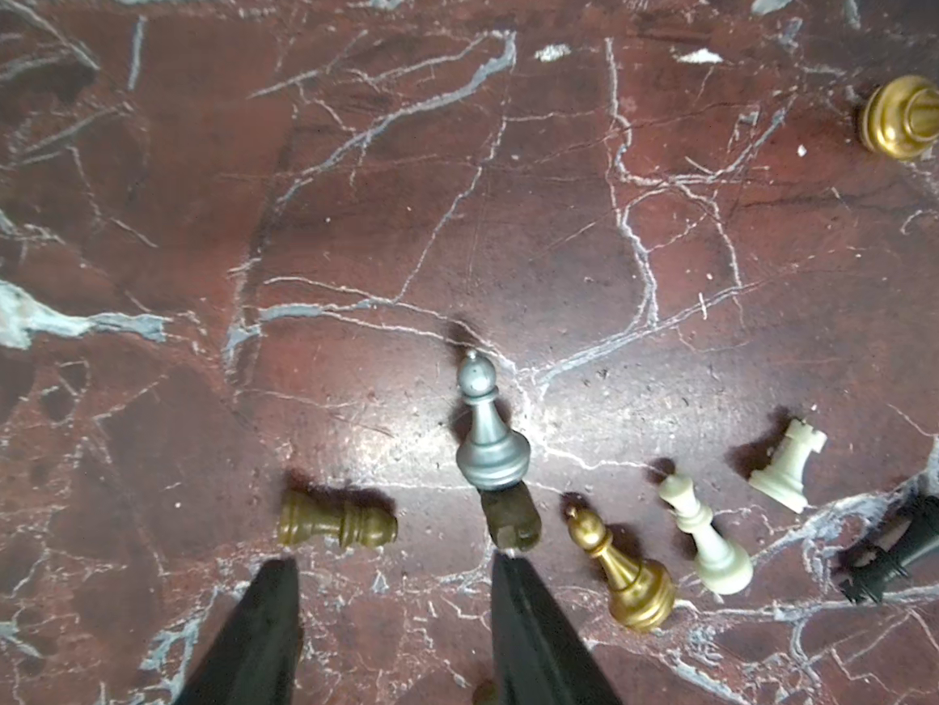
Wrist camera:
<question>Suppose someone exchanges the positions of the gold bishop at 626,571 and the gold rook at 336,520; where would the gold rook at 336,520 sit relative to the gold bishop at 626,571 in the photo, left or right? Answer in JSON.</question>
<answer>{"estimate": "right"}</answer>
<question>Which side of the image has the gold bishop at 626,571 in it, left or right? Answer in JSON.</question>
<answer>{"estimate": "right"}</answer>
